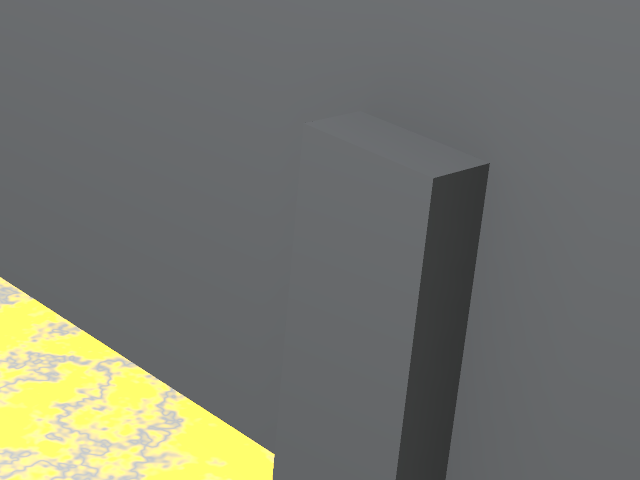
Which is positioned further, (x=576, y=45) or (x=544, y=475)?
(x=544, y=475)

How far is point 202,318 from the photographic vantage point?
57.1cm

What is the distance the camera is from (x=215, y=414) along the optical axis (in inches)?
22.74

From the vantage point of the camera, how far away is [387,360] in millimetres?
461

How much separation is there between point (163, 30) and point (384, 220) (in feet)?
0.48

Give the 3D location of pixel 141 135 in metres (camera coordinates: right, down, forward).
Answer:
(-0.068, -0.040, 0.575)

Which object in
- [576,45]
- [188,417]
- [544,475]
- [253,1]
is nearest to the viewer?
[576,45]

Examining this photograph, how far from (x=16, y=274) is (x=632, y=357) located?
328 mm

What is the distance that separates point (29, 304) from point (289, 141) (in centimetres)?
49.0

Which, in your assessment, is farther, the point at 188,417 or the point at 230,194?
the point at 188,417

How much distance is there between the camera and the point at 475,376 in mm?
472

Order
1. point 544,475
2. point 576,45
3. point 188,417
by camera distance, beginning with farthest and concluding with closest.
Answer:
1. point 188,417
2. point 544,475
3. point 576,45

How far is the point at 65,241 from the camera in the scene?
0.63 meters

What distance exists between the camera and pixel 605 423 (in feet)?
1.44

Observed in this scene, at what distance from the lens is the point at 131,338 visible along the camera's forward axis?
1.998ft

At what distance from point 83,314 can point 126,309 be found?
33mm

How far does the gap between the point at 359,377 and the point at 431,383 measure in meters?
0.02

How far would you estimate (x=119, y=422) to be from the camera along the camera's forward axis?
2.748 feet

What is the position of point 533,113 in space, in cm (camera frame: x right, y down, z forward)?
(6.2, -3.7, 43.3)

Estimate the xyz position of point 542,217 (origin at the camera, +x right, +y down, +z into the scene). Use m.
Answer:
(0.065, -0.007, 0.438)

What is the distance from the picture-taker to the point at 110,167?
59.4 centimetres

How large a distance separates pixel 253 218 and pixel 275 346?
0.05m
